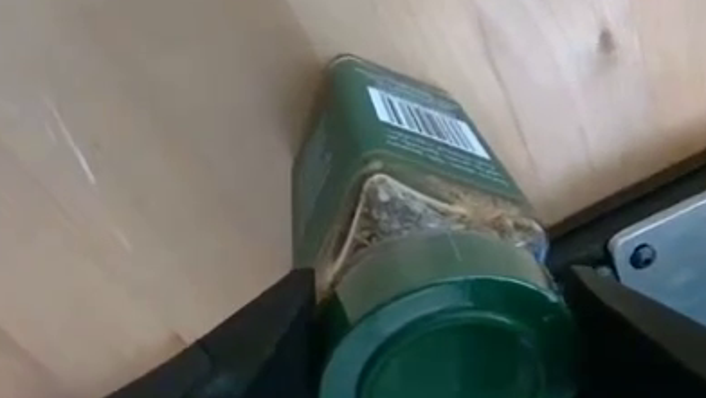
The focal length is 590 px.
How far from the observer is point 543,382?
0.091 m

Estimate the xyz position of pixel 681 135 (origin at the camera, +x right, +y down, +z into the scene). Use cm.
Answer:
(11.7, -2.2, 19.8)

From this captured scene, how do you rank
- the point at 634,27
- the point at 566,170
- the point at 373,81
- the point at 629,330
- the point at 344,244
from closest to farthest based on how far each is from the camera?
the point at 629,330, the point at 344,244, the point at 373,81, the point at 634,27, the point at 566,170

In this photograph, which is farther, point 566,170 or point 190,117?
point 566,170

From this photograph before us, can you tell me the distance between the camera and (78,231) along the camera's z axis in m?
0.193

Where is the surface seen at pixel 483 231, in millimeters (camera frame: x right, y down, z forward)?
(23, 6, 102)

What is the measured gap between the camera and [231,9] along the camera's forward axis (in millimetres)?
165

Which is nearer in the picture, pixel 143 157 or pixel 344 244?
pixel 344 244

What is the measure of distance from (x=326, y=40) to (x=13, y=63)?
8.7 centimetres

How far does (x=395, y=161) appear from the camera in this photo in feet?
0.369

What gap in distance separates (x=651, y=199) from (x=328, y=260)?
0.476ft

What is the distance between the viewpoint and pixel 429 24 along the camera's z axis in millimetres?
172

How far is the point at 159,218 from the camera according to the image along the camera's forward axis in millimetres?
194

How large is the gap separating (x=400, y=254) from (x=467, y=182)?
3.0 cm

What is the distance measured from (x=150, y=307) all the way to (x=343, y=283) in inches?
5.43

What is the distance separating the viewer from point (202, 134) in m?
0.182

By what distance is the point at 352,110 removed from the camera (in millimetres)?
136

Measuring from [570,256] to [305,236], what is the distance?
0.111 meters

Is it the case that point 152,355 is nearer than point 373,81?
No

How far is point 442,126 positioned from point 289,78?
0.057 m

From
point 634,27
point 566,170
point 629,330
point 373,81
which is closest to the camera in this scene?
point 629,330

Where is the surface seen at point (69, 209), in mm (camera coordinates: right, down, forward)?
(-89, 3, 189)

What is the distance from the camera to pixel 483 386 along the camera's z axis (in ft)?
0.297
